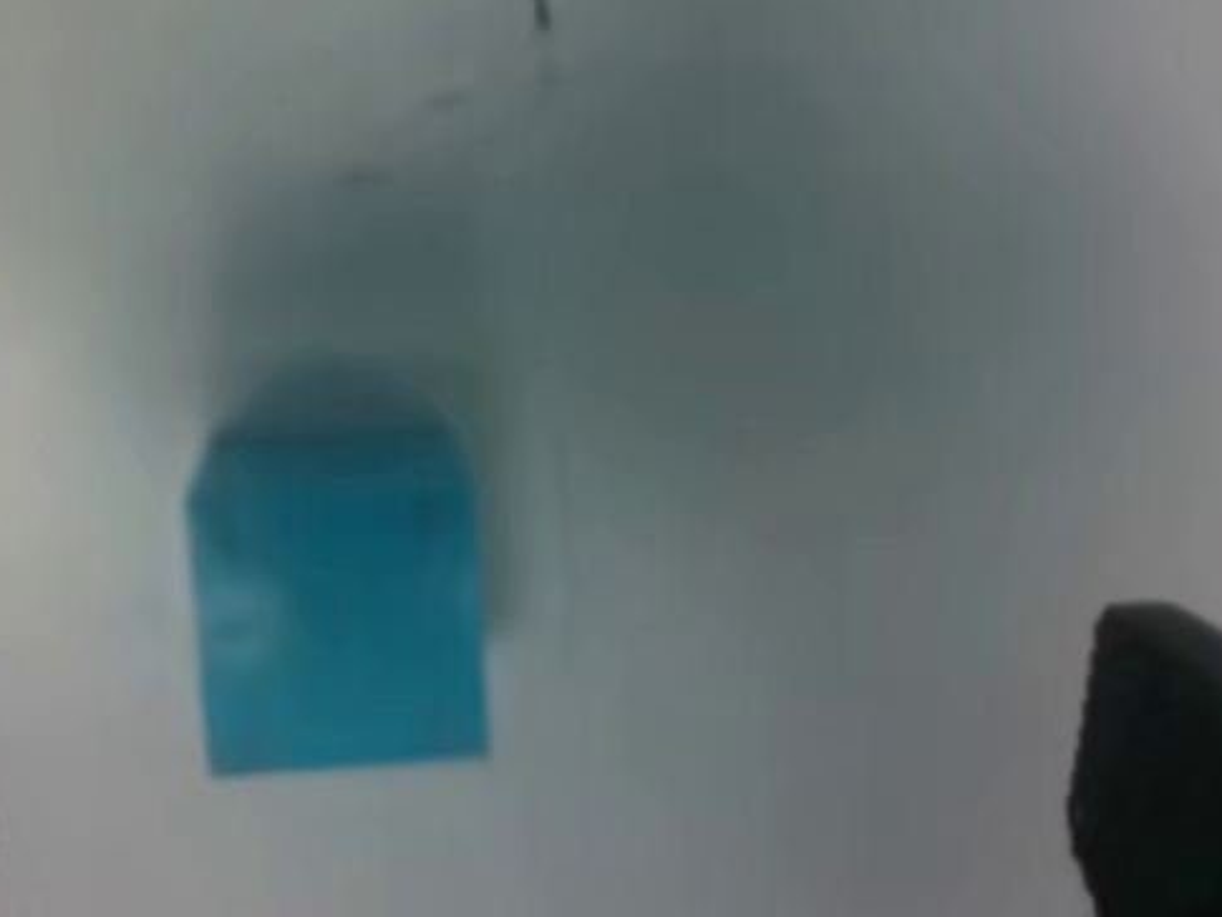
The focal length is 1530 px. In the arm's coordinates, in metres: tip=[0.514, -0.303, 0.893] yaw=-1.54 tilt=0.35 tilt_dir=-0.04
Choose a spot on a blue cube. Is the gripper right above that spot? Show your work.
Blue cube: at (341, 590)
Going straight down, the gripper lands at: (437, 499)
Offset right in the picture ≈ -0.013 m
Offset up in the picture ≈ -0.013 m
Picture right, in the arm's axes = (cos(yaw), sin(yaw)) = (cos(-1.54), sin(-1.54)) = (0.031, -1.000)
Picture up, in the arm's axes = (-sin(yaw), cos(yaw)) = (1.000, 0.031)
Move = offset right × picture right + offset up × picture up = -0.013 × (0.031, -1.000) + (-0.013) × (1.000, 0.031) = (-0.013, 0.013) m
Goal = tip + move = (0.514, -0.303) + (-0.013, 0.013) = (0.501, -0.290) m
Length of the move = √((-0.013)² + 0.013²) = 0.018 m
Lined up (within 0.02 m)? 0.018 < 0.02, so yes
